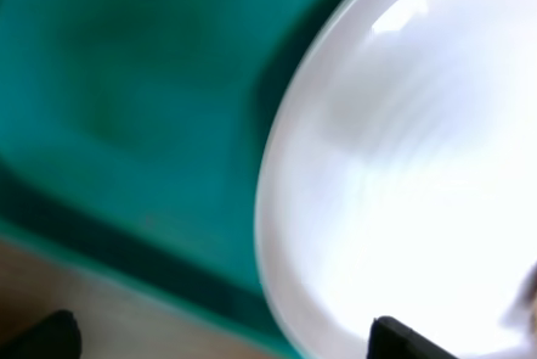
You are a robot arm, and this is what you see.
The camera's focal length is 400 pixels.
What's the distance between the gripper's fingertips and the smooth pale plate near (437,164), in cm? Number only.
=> 10.1
